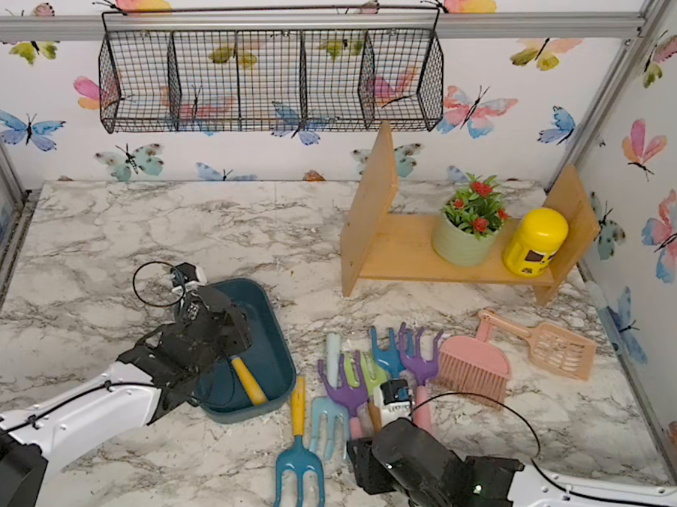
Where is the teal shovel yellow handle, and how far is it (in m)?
(257, 396), 0.911 m
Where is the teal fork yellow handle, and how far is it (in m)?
(299, 462), 0.852 m
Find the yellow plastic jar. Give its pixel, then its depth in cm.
(543, 232), 92.3 cm
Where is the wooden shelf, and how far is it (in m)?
(378, 244), 1.047 m
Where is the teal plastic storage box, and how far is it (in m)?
(270, 358), 0.966 m
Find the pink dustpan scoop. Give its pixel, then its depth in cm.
(573, 355), 98.2 cm
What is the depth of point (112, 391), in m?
0.573
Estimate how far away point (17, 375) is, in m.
0.966
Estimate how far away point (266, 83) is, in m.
1.017
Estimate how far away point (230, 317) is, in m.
0.699
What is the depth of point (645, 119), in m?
1.000
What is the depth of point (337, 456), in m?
0.875
